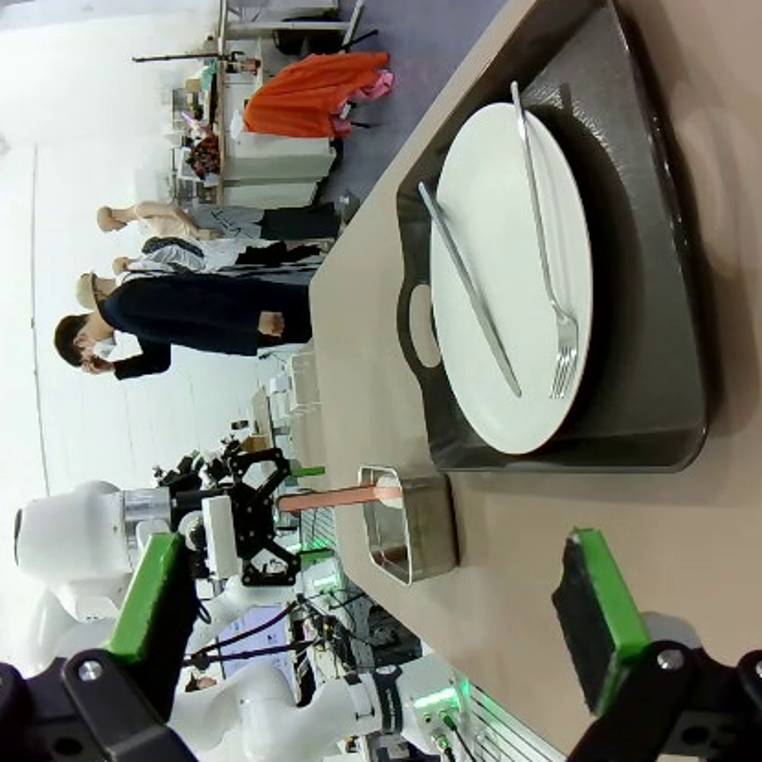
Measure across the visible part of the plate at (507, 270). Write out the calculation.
Physical size: about 25.5 cm
Edge pixels: (511, 105), (511, 452)
Size in pixels = 452 - 105 = 347 px
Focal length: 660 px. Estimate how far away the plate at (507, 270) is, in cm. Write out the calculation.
Distance from the camera = focal length * physical size / size in pixels = 660 * 25.5 / 347 = 48.5 cm
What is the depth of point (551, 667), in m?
0.499
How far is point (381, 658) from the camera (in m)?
2.154
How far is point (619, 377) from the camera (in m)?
0.392
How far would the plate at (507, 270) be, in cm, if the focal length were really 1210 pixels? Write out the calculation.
Distance from the camera = focal length * physical size / size in pixels = 1210 * 25.5 / 347 = 88.9 cm
